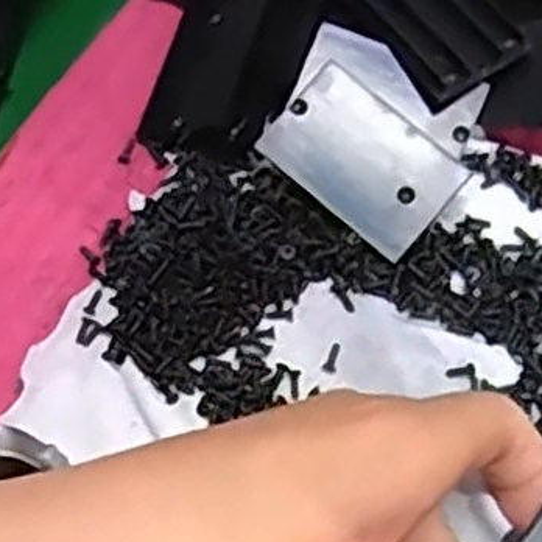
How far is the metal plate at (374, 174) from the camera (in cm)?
30.3
